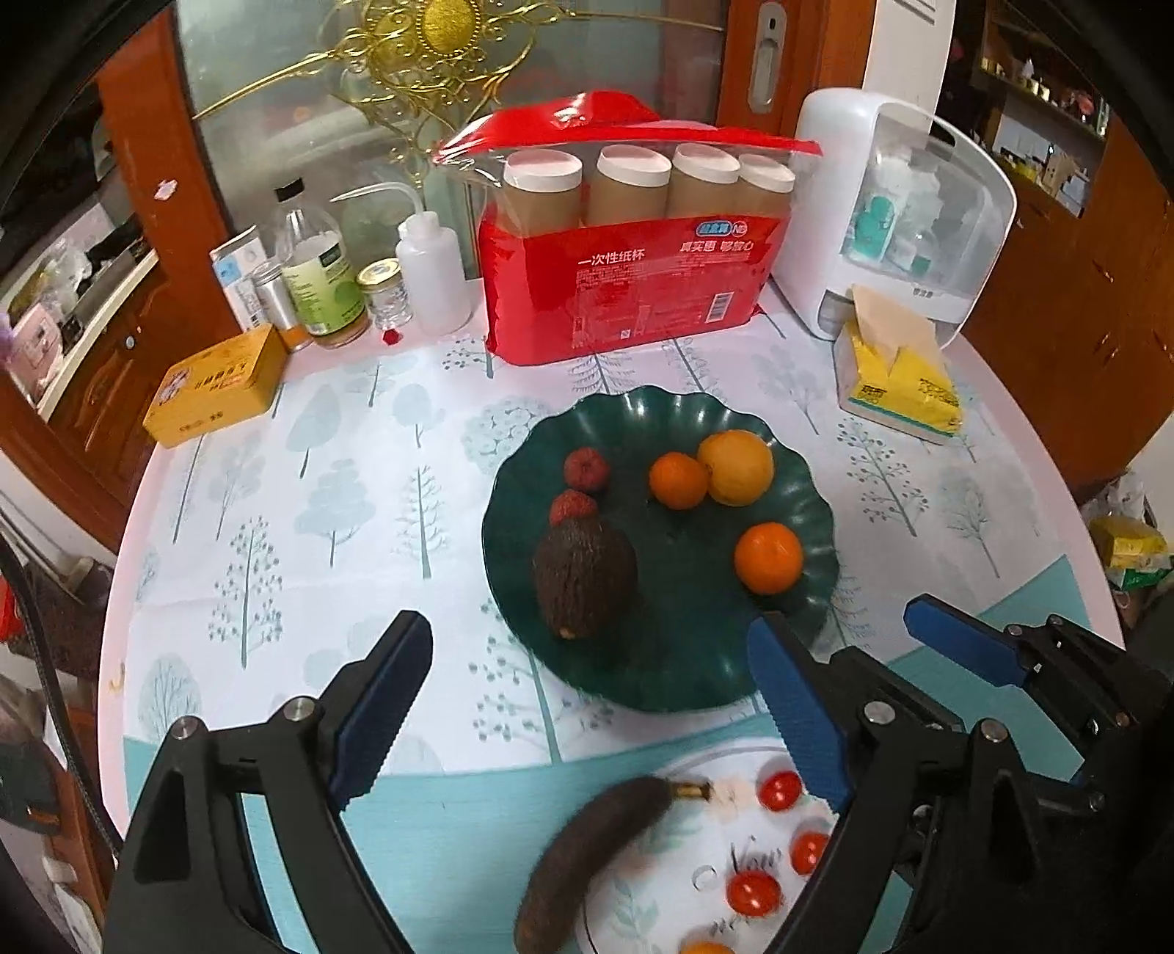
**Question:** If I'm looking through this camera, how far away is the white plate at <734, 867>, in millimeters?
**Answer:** I'd estimate 192 mm.

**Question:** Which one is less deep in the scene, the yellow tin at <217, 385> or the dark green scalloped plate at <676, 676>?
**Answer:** Should be the dark green scalloped plate.

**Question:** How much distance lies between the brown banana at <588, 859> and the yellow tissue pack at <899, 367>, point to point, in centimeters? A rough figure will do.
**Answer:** About 45 cm, straight-line.

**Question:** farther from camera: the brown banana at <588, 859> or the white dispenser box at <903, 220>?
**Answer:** The white dispenser box.

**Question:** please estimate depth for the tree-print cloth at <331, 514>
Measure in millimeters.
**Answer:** Close to 318 mm.

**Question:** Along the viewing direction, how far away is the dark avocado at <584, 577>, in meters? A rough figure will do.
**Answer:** I'd estimate 0.24 m.

